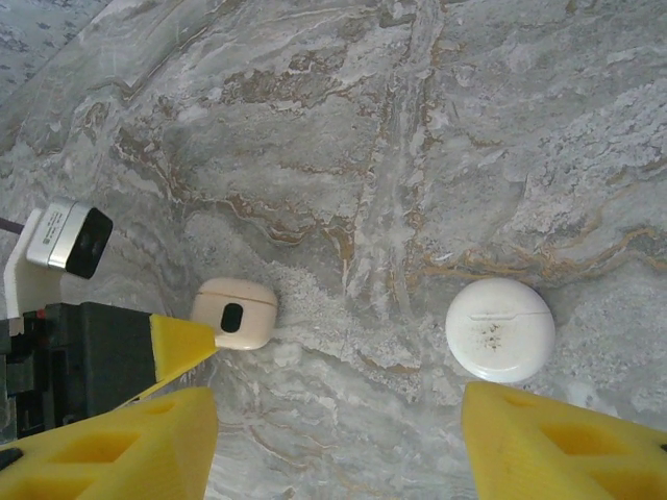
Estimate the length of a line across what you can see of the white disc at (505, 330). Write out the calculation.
Physical size ≈ 4.9 cm
Endpoints: (445, 322), (554, 338)
Size in the image = √((554 − 445)² + (338 − 322)²) = 110 px
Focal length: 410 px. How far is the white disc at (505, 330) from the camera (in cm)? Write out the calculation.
Depth = focal length × physical size ÷ size in the image = 410 × 4.9 ÷ 110 = 18.3 cm
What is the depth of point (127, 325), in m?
0.209
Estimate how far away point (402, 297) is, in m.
0.236
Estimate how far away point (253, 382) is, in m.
0.289
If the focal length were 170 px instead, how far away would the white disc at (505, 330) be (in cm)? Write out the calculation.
Depth = focal length × physical size ÷ size in the image = 170 × 4.9 ÷ 110 = 7.6 cm
